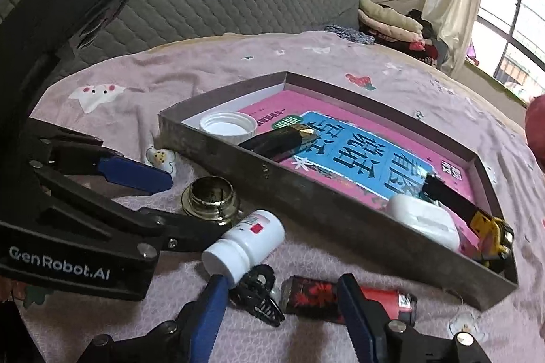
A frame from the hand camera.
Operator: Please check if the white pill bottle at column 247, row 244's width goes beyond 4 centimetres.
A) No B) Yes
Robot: A) No
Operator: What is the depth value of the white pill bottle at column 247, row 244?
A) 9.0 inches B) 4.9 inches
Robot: B) 4.9 inches
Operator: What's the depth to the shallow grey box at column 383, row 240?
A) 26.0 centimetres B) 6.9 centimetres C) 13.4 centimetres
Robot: C) 13.4 centimetres
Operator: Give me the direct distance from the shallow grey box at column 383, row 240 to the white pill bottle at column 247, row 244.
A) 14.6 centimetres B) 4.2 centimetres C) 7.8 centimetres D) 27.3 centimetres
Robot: C) 7.8 centimetres
